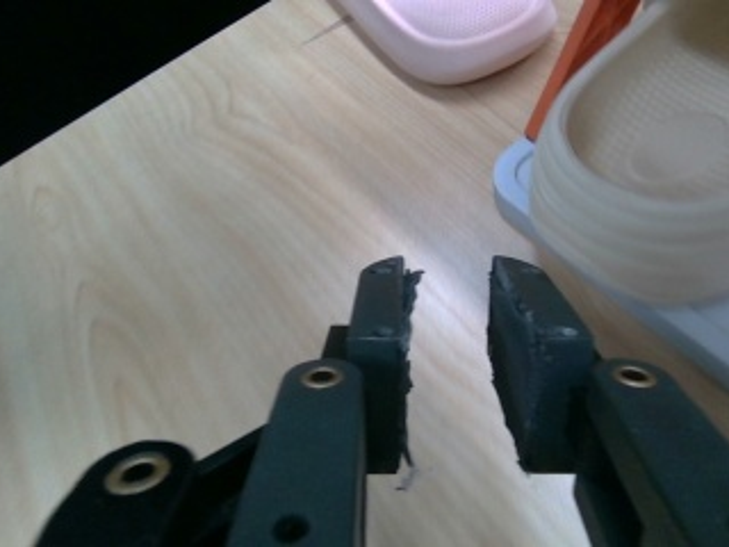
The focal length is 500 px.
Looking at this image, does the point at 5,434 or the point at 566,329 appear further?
the point at 5,434

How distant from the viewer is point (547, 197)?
0.510ft

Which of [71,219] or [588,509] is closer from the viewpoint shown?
[588,509]

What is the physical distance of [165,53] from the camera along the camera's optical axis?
37.6 cm

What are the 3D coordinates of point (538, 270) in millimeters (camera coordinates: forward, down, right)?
(101, -1, 36)

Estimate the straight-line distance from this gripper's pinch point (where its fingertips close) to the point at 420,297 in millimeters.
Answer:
92

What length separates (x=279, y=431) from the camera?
62 mm

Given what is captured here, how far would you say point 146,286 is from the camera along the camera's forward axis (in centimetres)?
25.1

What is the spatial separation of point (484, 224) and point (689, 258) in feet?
0.295

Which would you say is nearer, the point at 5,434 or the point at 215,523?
the point at 215,523

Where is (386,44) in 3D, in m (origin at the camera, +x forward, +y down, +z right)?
(0.279, -0.129, 0.013)

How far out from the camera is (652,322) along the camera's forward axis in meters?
0.165

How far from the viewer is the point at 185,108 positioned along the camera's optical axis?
32.3 cm

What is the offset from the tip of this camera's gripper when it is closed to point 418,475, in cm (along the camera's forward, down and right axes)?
(5.7, 6.2, -0.1)

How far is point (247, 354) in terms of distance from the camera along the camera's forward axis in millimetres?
213

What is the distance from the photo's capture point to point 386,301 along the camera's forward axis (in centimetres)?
8.8

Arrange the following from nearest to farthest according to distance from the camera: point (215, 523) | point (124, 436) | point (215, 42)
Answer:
point (215, 523), point (124, 436), point (215, 42)

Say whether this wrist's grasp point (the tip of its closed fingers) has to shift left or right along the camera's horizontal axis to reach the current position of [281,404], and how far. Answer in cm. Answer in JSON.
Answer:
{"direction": "left", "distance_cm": 3.0}

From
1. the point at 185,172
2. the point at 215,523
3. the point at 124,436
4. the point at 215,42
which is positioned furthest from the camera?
the point at 215,42

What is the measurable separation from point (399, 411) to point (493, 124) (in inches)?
7.84

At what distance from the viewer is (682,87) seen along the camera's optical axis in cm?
16.8

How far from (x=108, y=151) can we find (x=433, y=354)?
0.251 metres

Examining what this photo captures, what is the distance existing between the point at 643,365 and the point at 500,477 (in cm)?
10.3

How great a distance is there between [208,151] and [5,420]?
0.536ft

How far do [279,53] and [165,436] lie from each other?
0.801 feet

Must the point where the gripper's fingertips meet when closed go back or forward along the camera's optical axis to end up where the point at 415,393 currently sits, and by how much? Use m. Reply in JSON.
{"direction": "forward", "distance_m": 0.072}

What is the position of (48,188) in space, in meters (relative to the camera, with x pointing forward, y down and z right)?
(0.318, -0.052, -0.191)
